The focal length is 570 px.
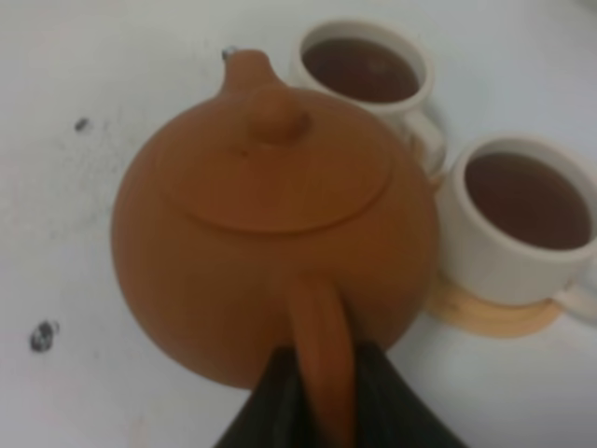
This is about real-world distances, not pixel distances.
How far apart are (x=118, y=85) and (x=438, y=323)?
17.1cm

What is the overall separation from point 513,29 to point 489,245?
0.192 m

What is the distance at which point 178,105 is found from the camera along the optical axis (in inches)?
10.02

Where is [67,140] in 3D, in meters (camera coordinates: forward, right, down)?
(0.233, -0.095, -0.035)

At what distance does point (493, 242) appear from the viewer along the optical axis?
18.5 centimetres

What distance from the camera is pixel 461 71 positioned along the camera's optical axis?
0.984ft

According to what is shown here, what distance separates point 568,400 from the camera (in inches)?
7.99

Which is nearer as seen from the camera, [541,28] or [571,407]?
[571,407]

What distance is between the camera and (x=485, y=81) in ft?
0.978

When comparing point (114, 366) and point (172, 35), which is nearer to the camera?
point (114, 366)

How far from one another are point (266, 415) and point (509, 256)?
12.1 cm

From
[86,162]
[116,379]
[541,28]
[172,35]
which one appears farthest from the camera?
[541,28]

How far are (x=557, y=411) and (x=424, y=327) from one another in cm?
5.2

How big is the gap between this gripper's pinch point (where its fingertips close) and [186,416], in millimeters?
77

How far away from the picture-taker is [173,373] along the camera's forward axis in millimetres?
186

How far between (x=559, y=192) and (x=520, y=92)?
111 mm

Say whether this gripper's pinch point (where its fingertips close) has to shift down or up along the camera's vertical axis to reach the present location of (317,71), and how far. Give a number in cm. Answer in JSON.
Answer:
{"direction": "up", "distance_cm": 9.1}

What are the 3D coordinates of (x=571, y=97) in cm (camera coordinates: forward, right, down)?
(30.1, 14.2, -6.7)

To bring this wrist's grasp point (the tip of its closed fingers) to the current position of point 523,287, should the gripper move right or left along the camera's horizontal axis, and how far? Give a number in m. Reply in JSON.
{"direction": "right", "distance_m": 0.072}

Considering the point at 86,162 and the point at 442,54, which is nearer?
the point at 86,162

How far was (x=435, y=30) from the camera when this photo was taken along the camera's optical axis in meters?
0.315

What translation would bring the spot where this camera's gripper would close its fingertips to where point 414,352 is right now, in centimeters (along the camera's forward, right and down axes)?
(8.4, 3.8, 1.5)

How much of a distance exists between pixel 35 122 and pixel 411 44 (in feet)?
0.516

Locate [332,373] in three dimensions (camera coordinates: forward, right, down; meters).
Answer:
(0.095, 0.005, 0.025)

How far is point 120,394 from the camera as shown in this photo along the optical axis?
0.180m

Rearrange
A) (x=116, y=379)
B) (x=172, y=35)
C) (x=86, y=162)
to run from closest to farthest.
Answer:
1. (x=116, y=379)
2. (x=86, y=162)
3. (x=172, y=35)

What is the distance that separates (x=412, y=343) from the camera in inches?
8.09
